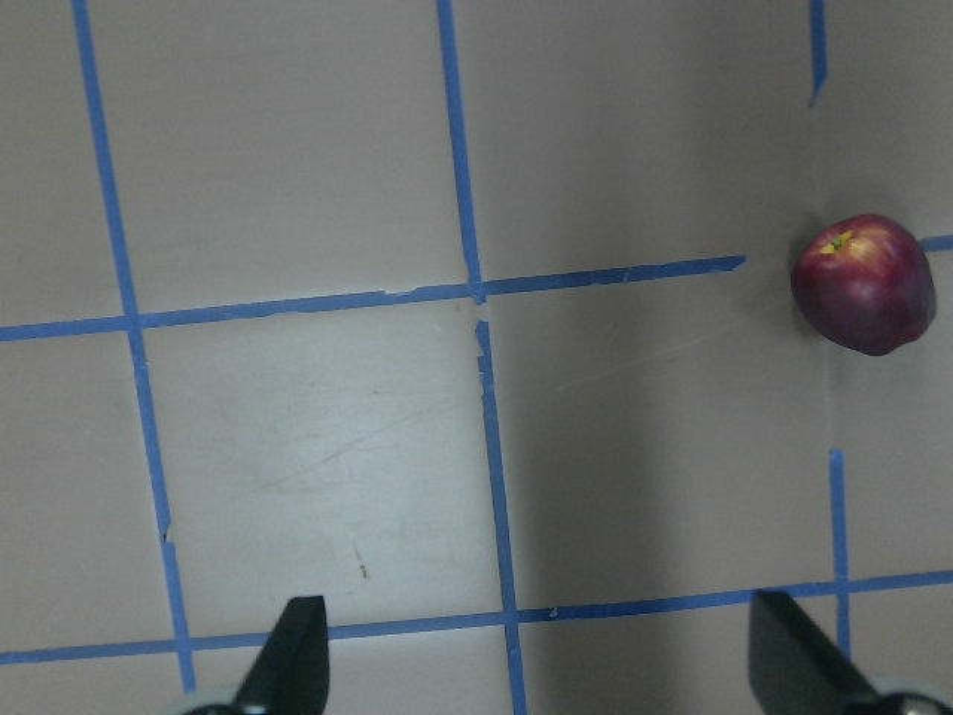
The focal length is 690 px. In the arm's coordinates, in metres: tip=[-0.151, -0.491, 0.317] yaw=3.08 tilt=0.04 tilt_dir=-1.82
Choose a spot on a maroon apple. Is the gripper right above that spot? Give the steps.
Maroon apple: pixel (861, 282)
Where the gripper would land: (498, 409)
Error right in the picture ≈ 0.212 m
Error up in the picture ≈ 0.080 m
Picture right, in the arm's axes = (cos(yaw), sin(yaw)) = (cos(3.08), sin(3.08)) = (-0.998, 0.062)
Picture up, in the arm's axes = (-sin(yaw), cos(yaw)) = (-0.062, -0.998)
Move = error right × picture right + error up × picture up = 0.212 × (-0.998, 0.062) + 0.080 × (-0.062, -0.998) = (-0.217, -0.067) m
Target = tip + move = (-0.151, -0.491) + (-0.217, -0.067) = (-0.368, -0.558) m
Distance to move = √((-0.217)² + (-0.067)²) = 0.227 m
Lined up (within 0.02 m)? 0.227 ≥ 0.02, so no
